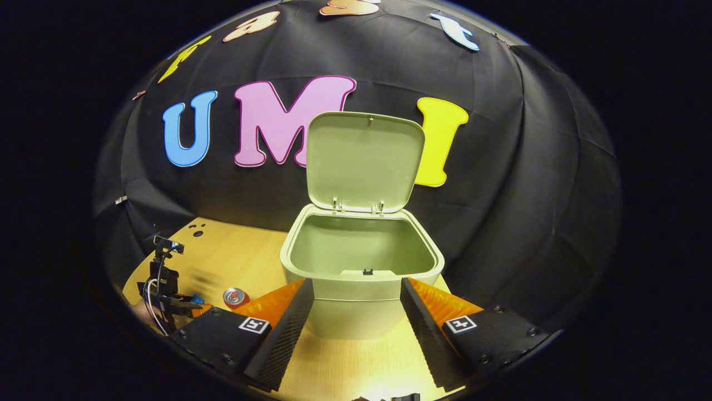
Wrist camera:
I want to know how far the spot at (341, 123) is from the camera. 0.238 m
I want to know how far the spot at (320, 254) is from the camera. 0.387 m
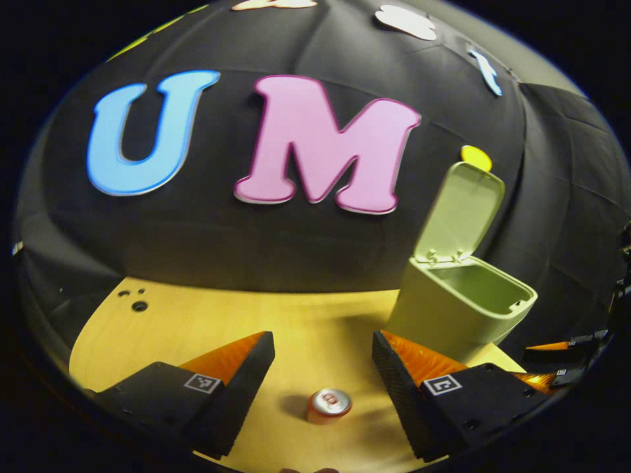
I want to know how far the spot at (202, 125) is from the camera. 0.314 m
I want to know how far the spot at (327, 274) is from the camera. 0.554 m
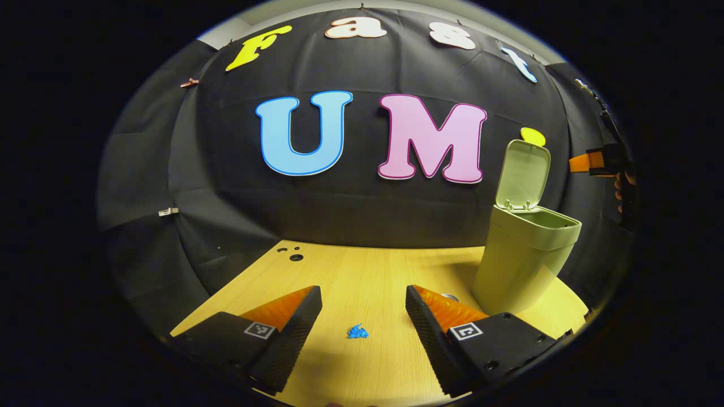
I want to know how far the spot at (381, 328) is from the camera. 0.307 m
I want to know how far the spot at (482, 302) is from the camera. 0.331 m
